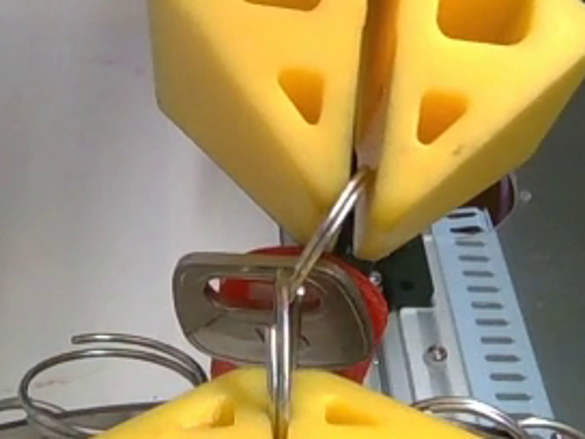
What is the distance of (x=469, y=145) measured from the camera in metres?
0.09

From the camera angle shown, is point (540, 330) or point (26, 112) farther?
point (26, 112)

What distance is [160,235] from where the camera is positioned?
0.49 m

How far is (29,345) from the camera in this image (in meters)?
0.43

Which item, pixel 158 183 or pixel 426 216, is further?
pixel 158 183

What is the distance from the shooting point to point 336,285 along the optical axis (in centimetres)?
10.3

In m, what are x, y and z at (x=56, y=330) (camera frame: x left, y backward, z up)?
(0.120, -0.440, -0.056)

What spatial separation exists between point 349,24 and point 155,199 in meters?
0.42

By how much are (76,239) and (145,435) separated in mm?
413

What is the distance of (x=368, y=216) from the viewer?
0.10 m

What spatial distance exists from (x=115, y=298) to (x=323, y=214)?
14.90 inches

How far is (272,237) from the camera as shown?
49.5 cm

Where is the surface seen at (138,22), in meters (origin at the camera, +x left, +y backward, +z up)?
(0.114, -0.613, 0.146)

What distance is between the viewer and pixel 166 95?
105mm

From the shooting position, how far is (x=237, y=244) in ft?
1.60

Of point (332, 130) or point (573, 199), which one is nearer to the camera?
point (332, 130)

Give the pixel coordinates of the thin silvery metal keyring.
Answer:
(280, 351)

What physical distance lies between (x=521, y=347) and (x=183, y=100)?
394mm
